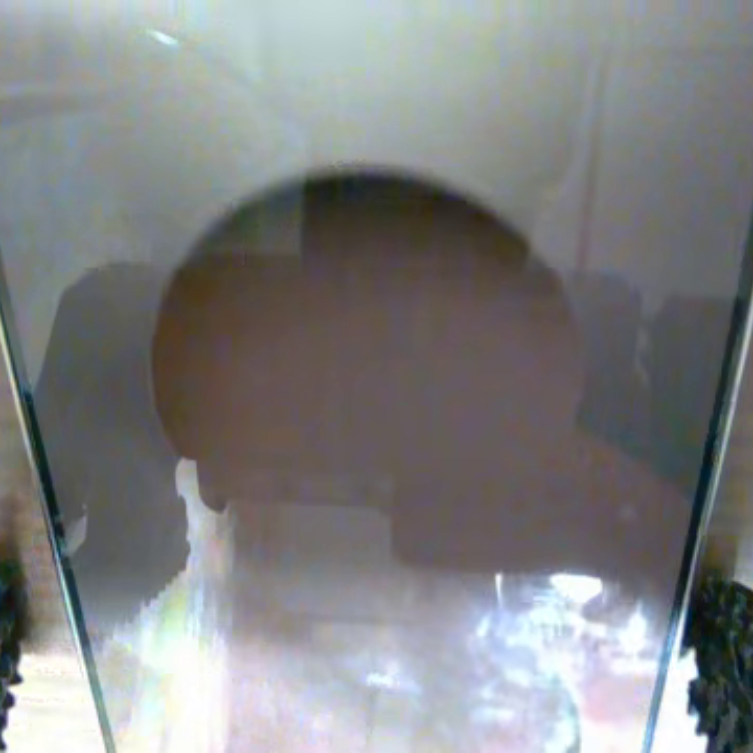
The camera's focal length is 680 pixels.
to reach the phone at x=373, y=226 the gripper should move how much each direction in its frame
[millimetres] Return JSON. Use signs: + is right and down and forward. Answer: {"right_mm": 1, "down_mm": -56, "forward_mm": -2}
